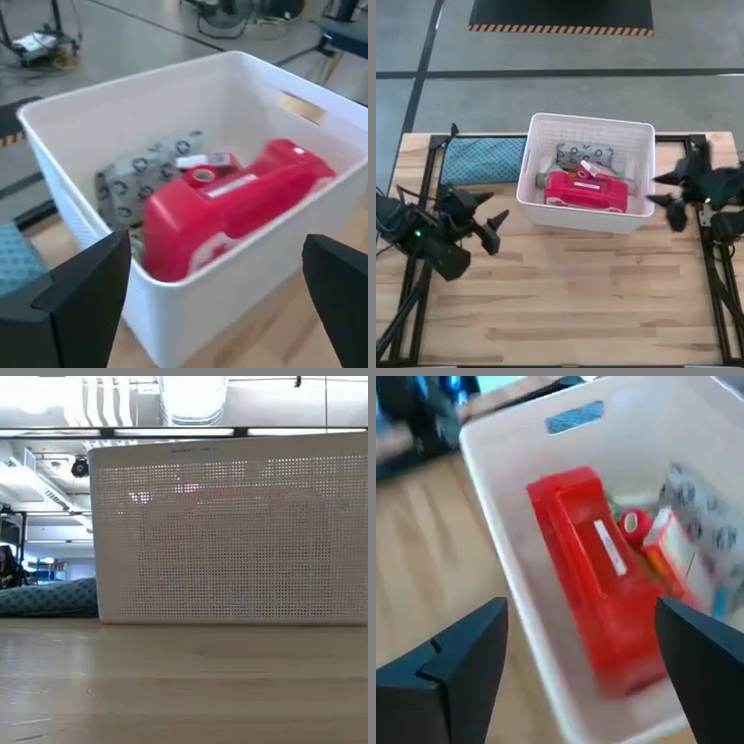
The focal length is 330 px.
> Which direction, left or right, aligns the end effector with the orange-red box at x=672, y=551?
Right.
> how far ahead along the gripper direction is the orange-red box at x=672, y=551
Roughly 23.9 cm.
